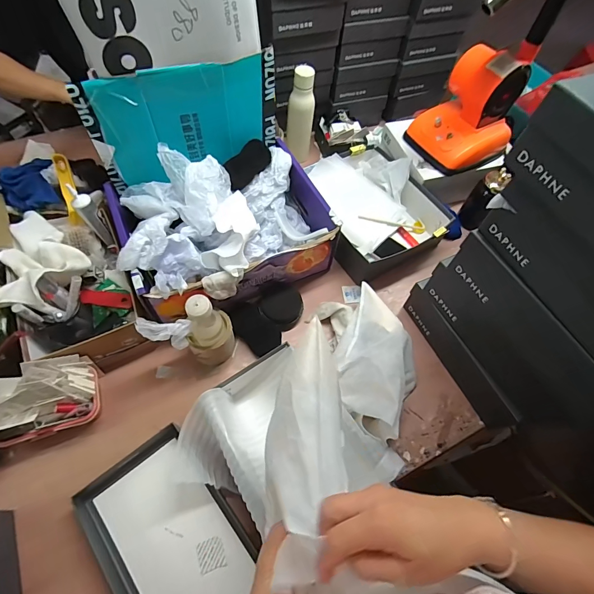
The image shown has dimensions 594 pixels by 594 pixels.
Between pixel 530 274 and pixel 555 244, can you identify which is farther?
pixel 530 274

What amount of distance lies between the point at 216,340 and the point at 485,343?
0.463 metres

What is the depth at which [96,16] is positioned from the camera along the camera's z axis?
505 millimetres

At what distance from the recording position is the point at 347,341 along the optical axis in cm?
68.2

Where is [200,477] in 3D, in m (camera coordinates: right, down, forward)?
(-0.152, 0.285, 0.560)

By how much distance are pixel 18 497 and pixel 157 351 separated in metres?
0.312

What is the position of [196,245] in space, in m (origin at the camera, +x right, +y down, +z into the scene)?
(-0.206, -0.106, 0.725)

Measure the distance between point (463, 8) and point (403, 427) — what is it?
0.981 metres

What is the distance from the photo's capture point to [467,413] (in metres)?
0.679

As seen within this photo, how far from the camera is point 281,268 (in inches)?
27.88

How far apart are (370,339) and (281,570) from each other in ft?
1.335

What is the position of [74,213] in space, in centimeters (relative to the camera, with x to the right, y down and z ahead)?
(-44.5, -16.8, 70.7)

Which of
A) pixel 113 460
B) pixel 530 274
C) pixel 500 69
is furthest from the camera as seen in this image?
pixel 500 69

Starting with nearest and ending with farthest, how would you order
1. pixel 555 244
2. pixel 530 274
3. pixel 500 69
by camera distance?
pixel 555 244 < pixel 530 274 < pixel 500 69

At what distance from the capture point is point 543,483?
88.1 centimetres

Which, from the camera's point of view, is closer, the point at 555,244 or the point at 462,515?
the point at 462,515

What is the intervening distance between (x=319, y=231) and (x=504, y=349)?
0.385 metres

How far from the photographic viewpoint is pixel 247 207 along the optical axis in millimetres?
696

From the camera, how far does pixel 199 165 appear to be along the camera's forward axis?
2.227ft

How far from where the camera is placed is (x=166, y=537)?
557mm

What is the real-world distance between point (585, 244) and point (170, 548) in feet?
2.298

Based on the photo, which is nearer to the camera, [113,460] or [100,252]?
[113,460]

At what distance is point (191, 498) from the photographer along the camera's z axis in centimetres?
57.7
